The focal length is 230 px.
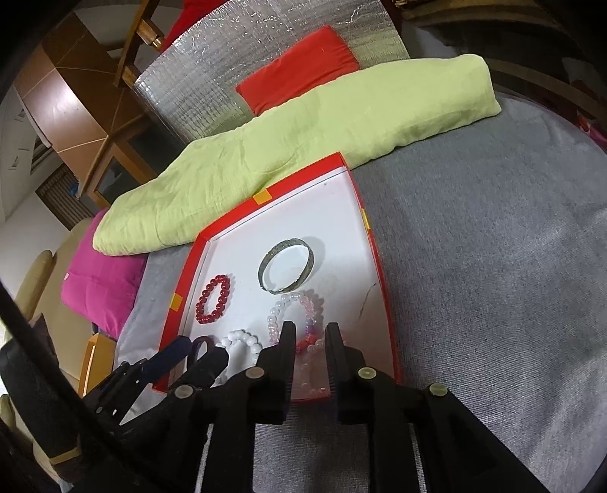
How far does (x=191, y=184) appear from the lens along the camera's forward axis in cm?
36.5

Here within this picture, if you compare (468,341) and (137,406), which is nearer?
(468,341)

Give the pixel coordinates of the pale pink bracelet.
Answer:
(309, 373)

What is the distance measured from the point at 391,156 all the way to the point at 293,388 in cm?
28.7

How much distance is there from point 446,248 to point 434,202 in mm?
58

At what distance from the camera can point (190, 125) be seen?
2.492 ft

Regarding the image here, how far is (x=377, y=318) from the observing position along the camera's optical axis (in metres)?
0.158

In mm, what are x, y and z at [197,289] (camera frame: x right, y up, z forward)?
(-161, -32, 313)

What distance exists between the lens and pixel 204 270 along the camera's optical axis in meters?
0.332

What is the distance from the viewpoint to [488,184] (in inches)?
6.68

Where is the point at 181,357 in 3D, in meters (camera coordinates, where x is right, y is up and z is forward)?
(-0.110, -0.078, 0.170)

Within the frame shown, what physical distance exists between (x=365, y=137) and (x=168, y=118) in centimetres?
92.1

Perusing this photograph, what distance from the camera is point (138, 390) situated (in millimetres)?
127

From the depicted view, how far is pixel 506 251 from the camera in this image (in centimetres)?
13.1

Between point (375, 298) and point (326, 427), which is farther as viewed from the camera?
point (375, 298)

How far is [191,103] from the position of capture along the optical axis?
26.67 inches

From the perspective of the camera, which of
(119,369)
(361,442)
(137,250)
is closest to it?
(361,442)

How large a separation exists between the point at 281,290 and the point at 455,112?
317mm
